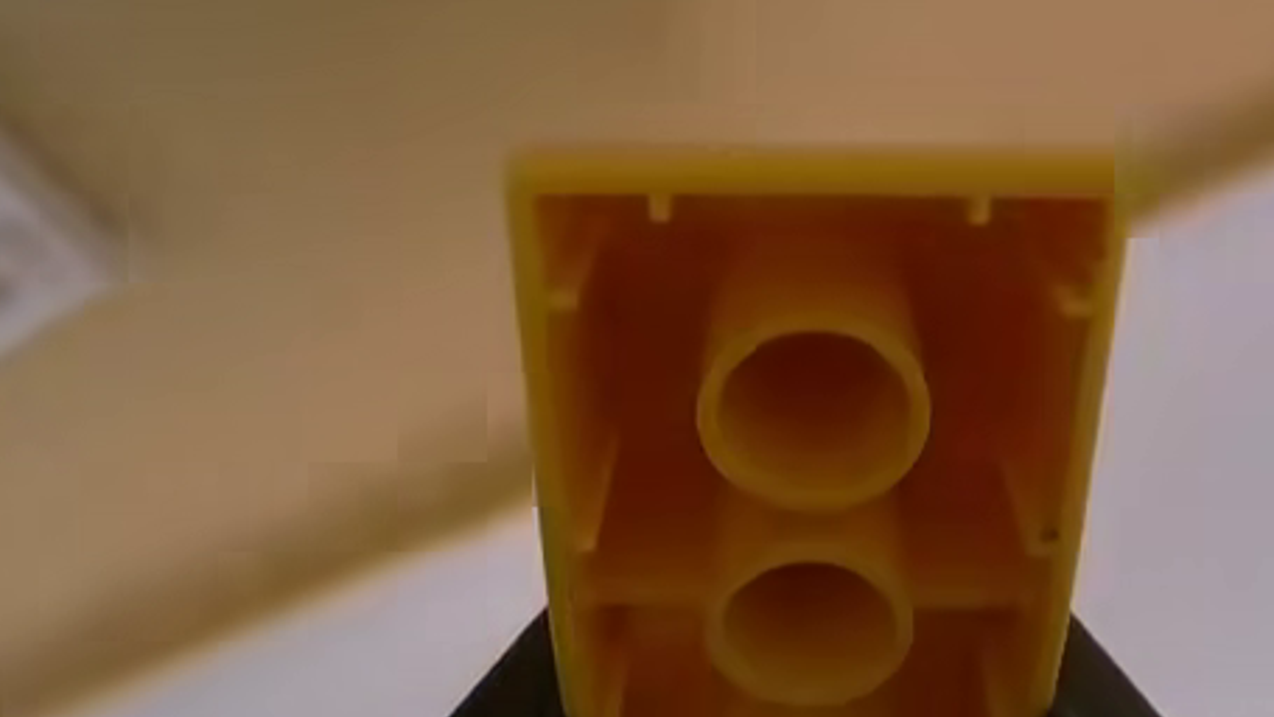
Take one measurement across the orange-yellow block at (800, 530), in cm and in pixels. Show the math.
Real size: about 3.5 cm
Opposite edges: (544, 530), (1079, 530)
Apparent size = 1079 - 544 = 535 px
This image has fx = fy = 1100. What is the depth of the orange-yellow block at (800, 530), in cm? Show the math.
Depth = focal length * real size / apparent size = 1100 * 3.5 / 535 = 7.2 cm
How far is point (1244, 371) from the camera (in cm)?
21.0
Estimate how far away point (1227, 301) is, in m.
0.201
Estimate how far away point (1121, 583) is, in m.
0.221
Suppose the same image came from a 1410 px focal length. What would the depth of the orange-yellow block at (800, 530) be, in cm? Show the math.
Depth = focal length * real size / apparent size = 1410 * 3.5 / 535 = 9.2 cm
